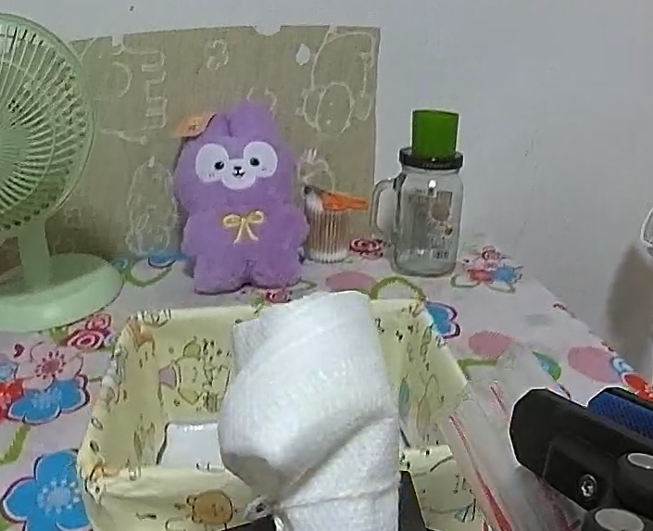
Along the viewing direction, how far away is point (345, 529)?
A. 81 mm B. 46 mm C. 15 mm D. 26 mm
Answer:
A
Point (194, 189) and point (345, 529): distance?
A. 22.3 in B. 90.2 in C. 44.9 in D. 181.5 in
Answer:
A
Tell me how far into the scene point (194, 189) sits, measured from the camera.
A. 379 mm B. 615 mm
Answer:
B
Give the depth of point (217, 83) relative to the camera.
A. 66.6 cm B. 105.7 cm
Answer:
A
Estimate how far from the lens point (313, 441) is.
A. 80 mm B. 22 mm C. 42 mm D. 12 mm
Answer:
A
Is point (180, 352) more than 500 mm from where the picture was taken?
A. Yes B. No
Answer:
B
